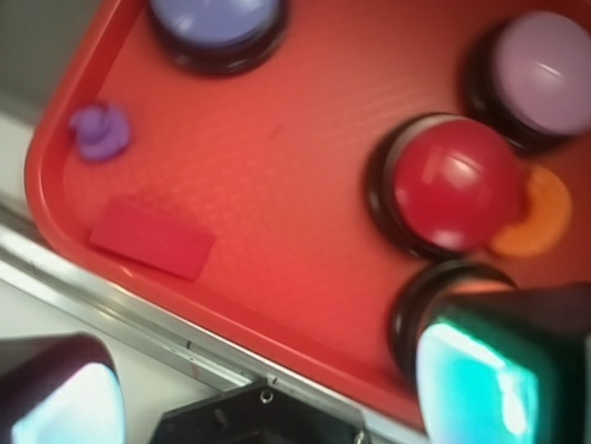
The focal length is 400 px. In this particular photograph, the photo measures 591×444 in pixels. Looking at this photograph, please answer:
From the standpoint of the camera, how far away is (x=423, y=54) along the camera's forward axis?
0.822 feet

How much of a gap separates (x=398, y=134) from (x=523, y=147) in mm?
82

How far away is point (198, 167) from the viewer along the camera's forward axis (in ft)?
0.777

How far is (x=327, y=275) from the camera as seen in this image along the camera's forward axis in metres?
0.243

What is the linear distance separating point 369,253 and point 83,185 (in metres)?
0.176

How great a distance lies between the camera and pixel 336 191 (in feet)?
0.800

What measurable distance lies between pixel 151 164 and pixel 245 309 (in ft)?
0.337

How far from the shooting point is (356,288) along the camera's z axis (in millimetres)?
244

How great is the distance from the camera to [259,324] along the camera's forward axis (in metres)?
0.235

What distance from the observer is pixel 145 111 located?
0.769 feet

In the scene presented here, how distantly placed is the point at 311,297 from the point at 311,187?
0.066 m

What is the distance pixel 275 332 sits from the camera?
9.29 inches

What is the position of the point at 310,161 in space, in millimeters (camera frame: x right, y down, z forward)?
(9, -37, 243)

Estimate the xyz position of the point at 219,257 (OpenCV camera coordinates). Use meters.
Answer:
(-0.045, 0.021, 0.237)

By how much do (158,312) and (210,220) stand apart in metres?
0.062

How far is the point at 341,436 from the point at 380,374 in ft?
0.140

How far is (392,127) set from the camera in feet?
0.812

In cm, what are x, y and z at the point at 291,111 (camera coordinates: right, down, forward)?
(-0.2, -6.7, 24.2)
